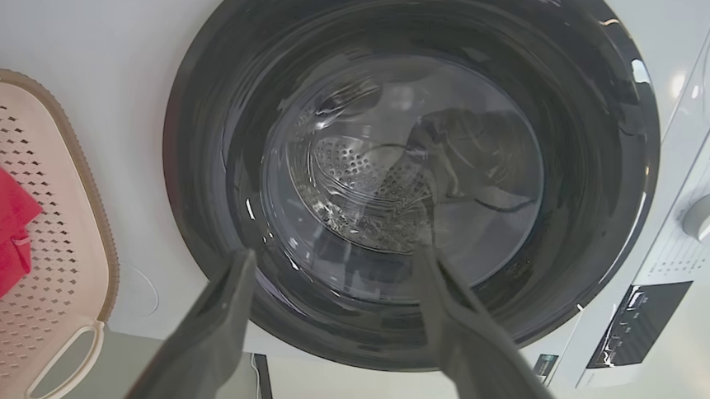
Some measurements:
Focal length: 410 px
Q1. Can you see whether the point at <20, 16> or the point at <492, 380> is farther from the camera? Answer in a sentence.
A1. The point at <20, 16> is further away.

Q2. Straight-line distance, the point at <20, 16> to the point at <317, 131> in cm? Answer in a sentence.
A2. I get 32.9 centimeters.

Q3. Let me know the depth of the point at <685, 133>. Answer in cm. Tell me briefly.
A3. 36.9 centimeters, roughly.

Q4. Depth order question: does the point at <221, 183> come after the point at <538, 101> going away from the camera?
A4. Yes.

